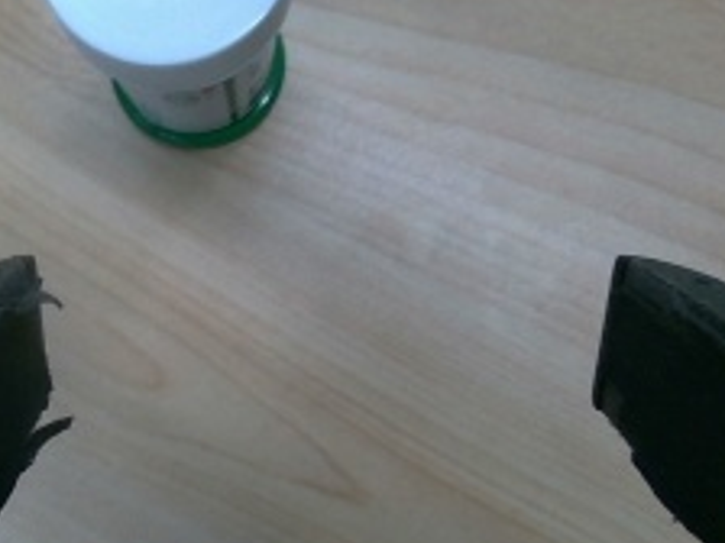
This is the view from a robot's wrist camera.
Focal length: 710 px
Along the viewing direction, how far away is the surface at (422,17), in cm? Somewhere near 16.1 cm.
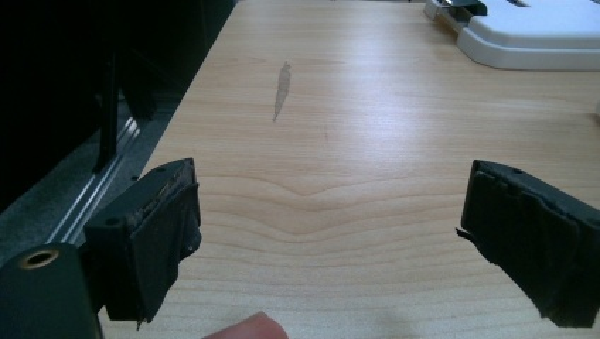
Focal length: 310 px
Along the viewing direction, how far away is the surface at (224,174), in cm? Somewhere near 17.6 cm.
